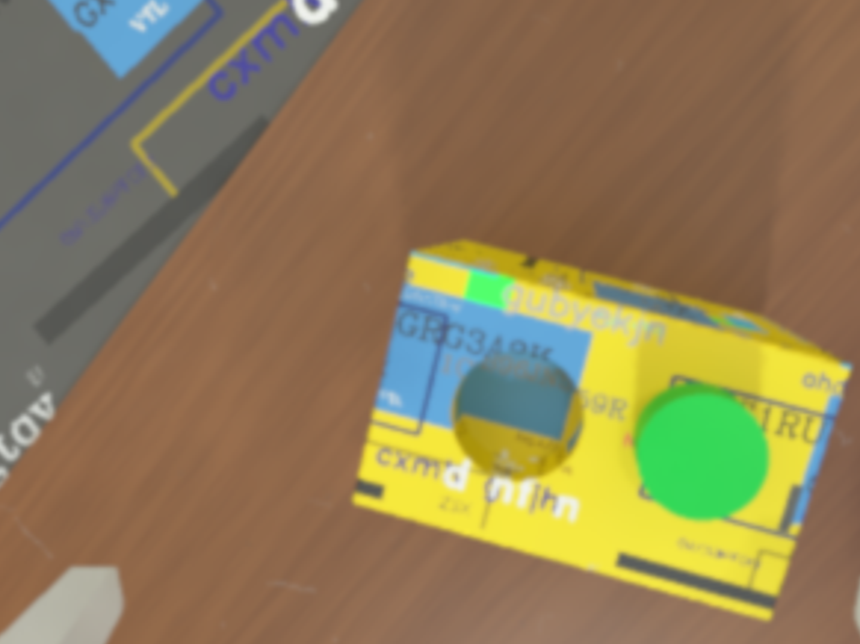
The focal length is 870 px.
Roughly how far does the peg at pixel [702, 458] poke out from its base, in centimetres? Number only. 1.0
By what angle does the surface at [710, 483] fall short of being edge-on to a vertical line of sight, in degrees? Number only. 90
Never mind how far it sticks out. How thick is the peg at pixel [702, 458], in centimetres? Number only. 2.1
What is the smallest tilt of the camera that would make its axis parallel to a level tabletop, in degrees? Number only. 78
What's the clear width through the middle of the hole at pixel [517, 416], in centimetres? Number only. 2.3
